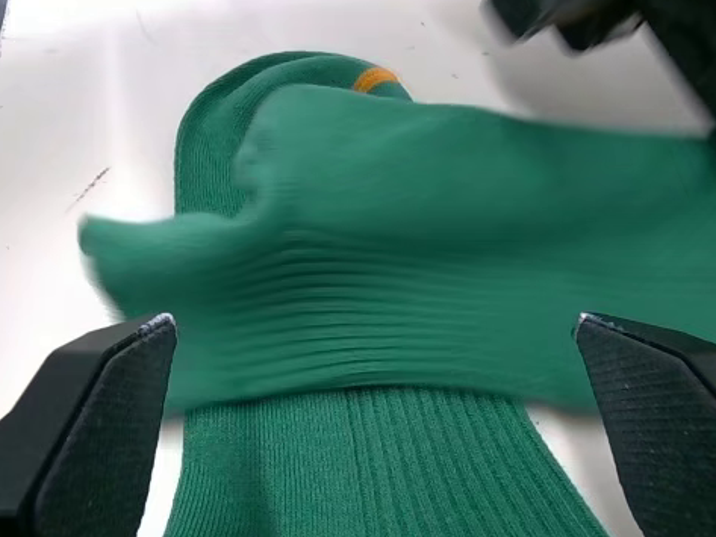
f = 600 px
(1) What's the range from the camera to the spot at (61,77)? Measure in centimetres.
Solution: about 21.7 centimeters
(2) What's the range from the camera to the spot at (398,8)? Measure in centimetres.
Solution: about 24.1 centimeters
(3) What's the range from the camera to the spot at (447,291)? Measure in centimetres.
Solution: about 14.8 centimeters
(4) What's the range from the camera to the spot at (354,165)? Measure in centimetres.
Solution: about 15.0 centimeters
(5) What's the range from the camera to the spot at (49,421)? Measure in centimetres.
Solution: about 6.3 centimeters
